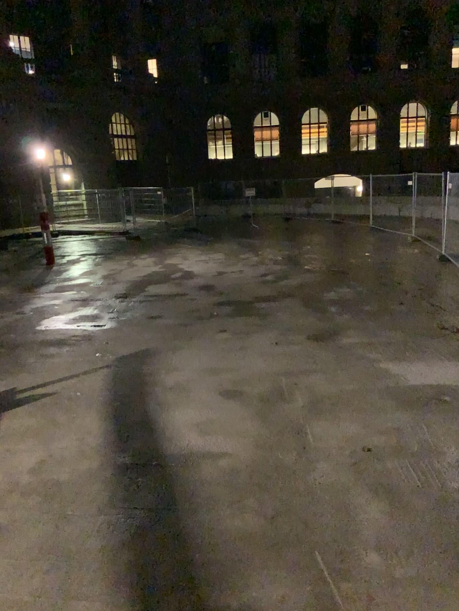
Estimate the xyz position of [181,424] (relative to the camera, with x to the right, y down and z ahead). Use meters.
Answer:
(-0.40, 1.07, 4.30)

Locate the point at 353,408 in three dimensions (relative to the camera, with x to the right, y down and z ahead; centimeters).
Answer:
(109, 96, 443)

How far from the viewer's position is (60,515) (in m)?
3.26

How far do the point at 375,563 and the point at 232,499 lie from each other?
97 cm

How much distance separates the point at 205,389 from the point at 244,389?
1.23 ft

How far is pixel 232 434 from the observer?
13.5ft

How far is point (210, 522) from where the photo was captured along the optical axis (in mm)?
3129

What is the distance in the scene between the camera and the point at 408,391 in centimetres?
467

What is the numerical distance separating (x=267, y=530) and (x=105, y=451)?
152 cm

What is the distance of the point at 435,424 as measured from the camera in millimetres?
4078

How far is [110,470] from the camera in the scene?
146 inches

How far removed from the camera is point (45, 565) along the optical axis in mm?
2877

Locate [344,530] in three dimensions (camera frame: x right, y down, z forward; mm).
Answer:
(689, 1378, 3021)

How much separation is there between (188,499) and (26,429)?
180cm

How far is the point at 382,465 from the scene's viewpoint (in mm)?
3598

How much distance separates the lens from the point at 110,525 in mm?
3156
